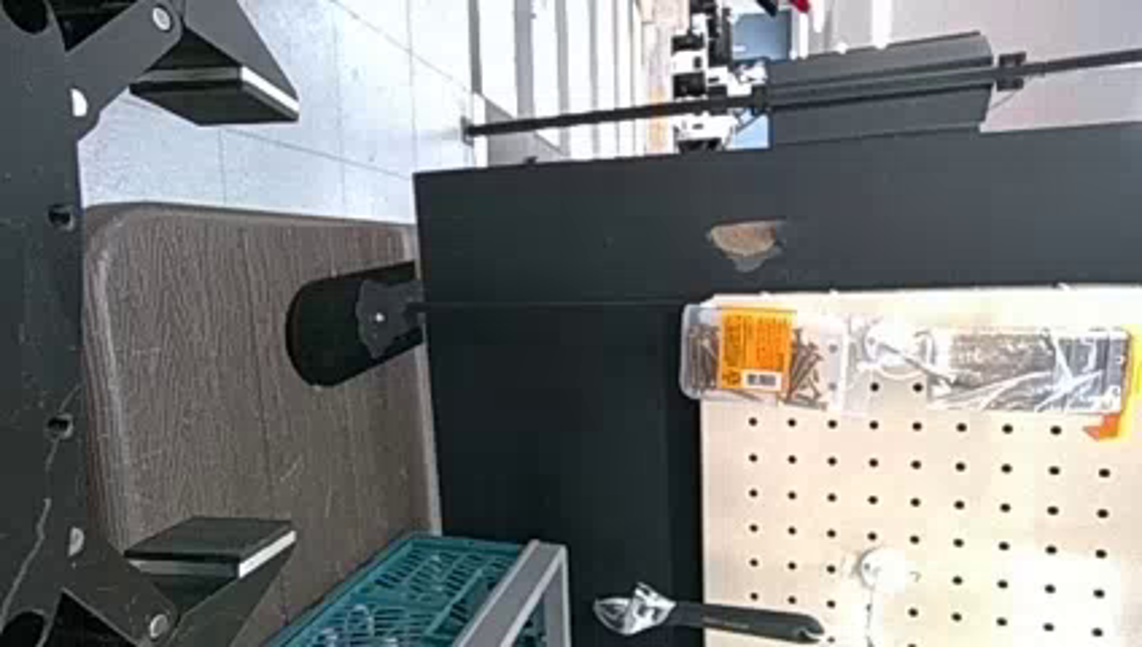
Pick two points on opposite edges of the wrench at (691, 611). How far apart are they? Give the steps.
Physical span ≈ 14.7 cm
Opposite edges: (593, 607), (814, 618)
Span in the image = √((814 - 593)² + (618 - 607)²) = 221 px
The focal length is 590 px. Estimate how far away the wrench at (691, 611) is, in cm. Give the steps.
Distance = focal length · physical span / span in the image = 590 · 14.7 / 221 = 39.2 cm
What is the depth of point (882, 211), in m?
0.460
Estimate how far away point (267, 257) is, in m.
0.386
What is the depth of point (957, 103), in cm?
136.1
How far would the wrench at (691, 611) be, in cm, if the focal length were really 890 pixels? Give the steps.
Distance = focal length · physical span / span in the image = 890 · 14.7 / 221 = 59.2 cm
